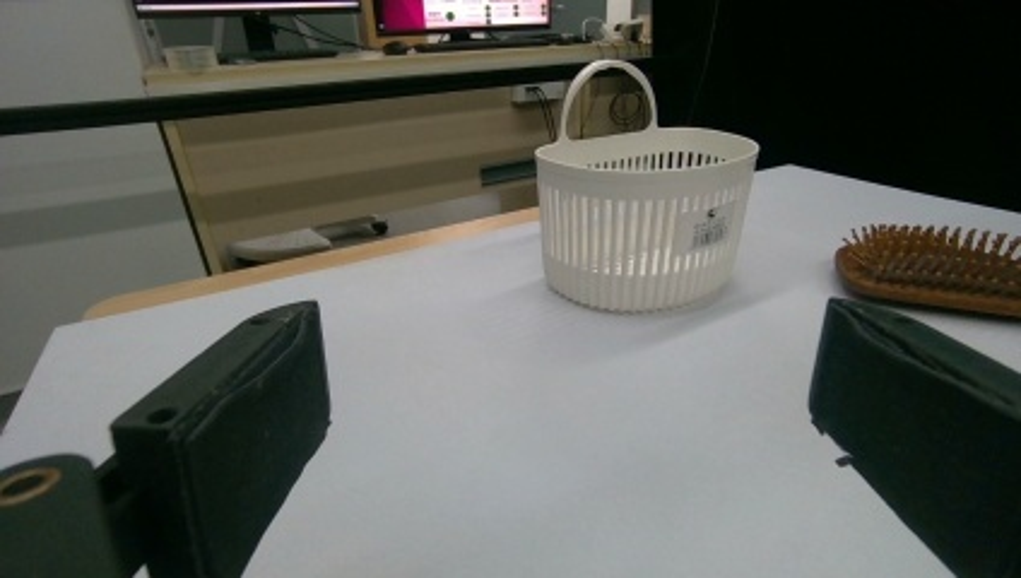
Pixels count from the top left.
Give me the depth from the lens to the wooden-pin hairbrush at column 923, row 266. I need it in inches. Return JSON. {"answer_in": 14.0}
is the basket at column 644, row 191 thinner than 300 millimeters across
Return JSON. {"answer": true}
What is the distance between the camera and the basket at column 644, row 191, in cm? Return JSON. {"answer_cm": 31.5}
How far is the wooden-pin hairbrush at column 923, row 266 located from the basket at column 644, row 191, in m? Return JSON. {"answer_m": 0.211}
